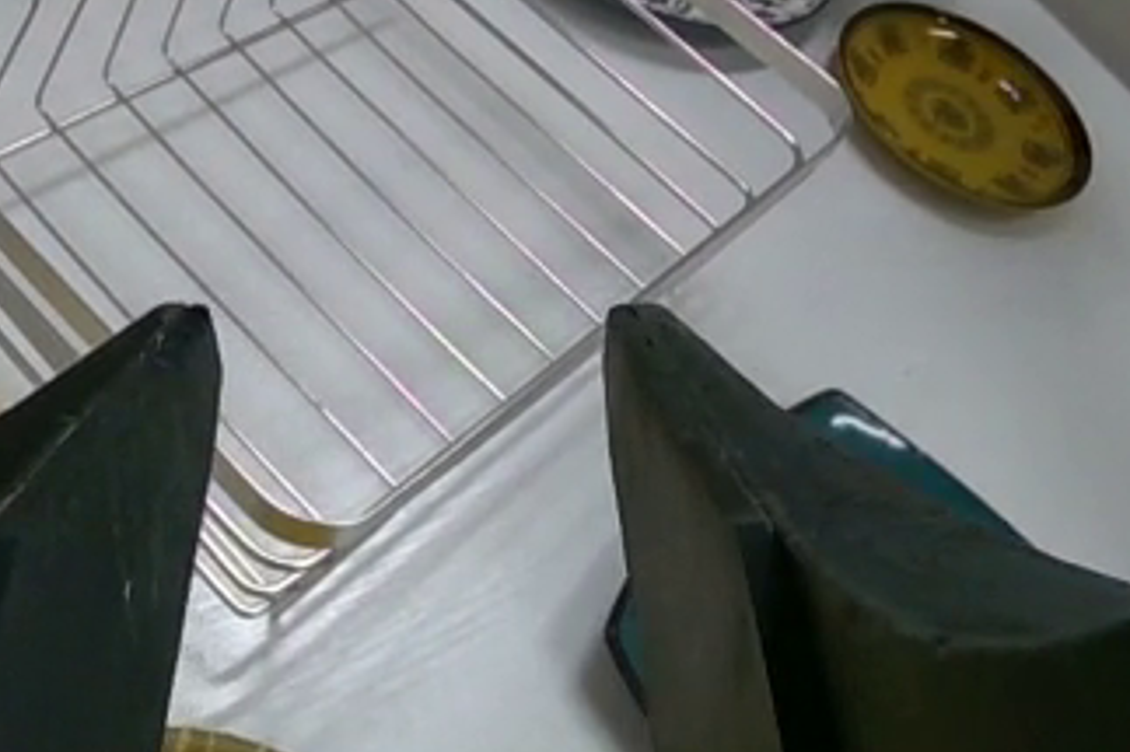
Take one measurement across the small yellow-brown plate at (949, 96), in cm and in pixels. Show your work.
Physical size: about 15.0 cm
Opposite edges: (843, 36), (1086, 181)
Size in the image = sqrt((1086 - 843)^2 + (181 - 36)^2) = 283 px
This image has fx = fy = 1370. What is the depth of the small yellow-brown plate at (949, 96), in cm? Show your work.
Depth = focal length * physical size / size in the image = 1370 * 15.0 / 283 = 72.6 cm
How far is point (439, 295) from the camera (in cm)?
55.3
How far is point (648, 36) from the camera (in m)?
0.71
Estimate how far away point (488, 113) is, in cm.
63.3
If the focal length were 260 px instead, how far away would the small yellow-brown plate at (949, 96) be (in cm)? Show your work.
Depth = focal length * physical size / size in the image = 260 * 15.0 / 283 = 13.8 cm
